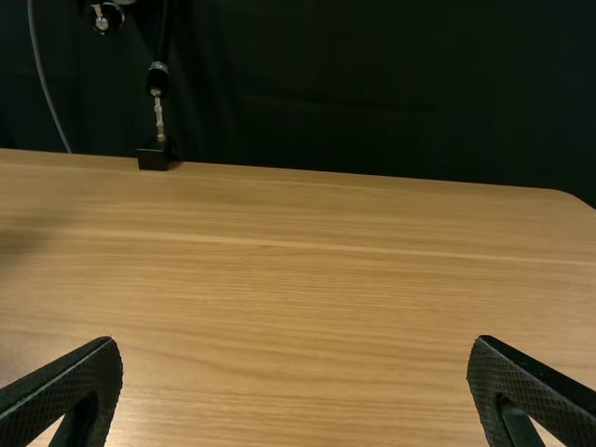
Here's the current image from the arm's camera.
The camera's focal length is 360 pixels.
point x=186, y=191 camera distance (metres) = 0.52
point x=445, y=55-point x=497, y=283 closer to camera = point x=497, y=283
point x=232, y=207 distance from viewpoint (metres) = 0.49
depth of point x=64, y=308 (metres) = 0.31
